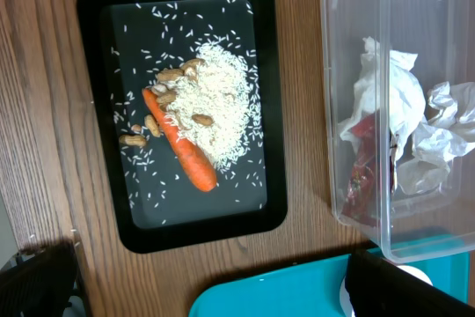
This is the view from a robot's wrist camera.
closer to fingertips, the carrot at 198,168 vs the black tray at 196,217:
The carrot
